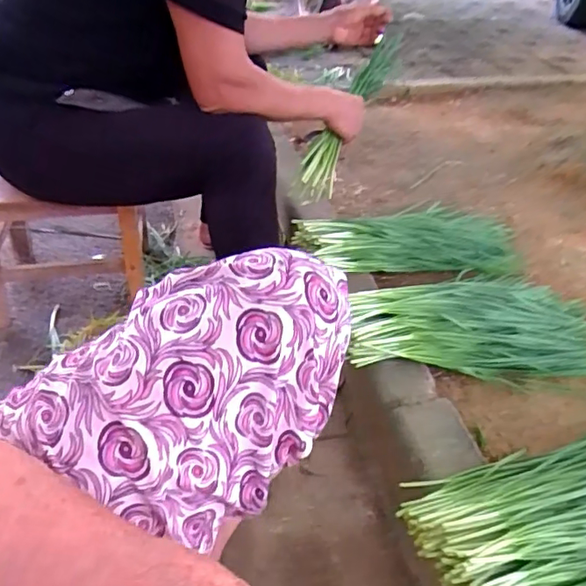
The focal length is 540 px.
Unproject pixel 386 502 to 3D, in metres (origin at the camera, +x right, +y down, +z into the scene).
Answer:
(0.133, 0.299, 0.778)

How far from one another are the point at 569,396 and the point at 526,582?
1.167 ft

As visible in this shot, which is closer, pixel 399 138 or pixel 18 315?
pixel 18 315

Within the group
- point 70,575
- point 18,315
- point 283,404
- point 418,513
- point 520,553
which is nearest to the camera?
point 70,575

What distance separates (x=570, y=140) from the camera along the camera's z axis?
4.805 feet

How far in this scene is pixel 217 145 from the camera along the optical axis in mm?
762

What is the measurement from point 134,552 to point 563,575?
1.600 ft

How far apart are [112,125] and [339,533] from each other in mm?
656

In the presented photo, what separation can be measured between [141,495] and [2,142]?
2.331 ft

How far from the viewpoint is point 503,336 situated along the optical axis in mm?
859

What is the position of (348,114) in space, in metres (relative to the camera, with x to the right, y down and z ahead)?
(0.088, -0.282, 0.862)

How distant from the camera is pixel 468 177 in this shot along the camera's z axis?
1.346 m

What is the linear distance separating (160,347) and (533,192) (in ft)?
4.058

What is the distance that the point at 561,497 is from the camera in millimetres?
594

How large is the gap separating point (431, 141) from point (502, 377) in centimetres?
84.1

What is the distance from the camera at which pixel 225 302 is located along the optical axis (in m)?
0.327

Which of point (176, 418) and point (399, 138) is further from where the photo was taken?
point (399, 138)

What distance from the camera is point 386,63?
990 millimetres

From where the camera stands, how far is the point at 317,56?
6.323ft

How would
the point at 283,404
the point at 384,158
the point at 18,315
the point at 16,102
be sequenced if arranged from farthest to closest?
the point at 384,158
the point at 18,315
the point at 16,102
the point at 283,404

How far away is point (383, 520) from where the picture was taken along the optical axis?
2.496 ft

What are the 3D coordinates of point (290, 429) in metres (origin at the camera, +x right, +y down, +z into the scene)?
(-0.001, 0.084, 0.336)

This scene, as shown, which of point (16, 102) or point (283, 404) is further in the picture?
point (16, 102)
